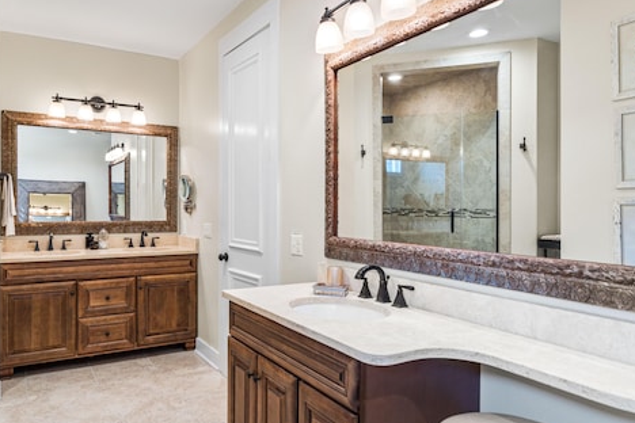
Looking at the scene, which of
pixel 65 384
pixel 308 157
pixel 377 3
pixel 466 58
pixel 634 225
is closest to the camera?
pixel 634 225

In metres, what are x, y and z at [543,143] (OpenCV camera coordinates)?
(0.68, -0.21, 1.43)

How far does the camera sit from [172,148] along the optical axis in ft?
13.8

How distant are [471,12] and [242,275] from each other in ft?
7.03

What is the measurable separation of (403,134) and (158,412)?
2193 mm

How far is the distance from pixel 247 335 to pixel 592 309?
121 centimetres

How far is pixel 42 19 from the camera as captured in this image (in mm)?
3286

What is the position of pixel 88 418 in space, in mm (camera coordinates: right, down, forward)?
(-1369, 1239, 2560)

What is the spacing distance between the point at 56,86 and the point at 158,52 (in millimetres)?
952

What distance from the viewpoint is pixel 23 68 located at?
3.52 meters

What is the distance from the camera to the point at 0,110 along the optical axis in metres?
3.41

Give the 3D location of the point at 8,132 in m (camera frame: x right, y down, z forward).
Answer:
(-2.53, -0.65, 3.45)

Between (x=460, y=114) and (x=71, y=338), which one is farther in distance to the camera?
(x=71, y=338)

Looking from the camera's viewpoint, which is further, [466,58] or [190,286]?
[190,286]

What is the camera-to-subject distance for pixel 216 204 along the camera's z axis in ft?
11.5

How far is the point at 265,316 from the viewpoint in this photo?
173 cm

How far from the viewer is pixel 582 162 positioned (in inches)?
52.3

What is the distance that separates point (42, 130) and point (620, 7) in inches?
154

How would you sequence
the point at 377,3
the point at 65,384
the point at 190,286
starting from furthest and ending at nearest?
1. the point at 190,286
2. the point at 65,384
3. the point at 377,3

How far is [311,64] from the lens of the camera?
7.88ft

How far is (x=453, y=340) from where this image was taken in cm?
137

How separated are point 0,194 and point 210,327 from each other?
1945 mm

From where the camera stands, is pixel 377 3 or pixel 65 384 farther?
pixel 65 384
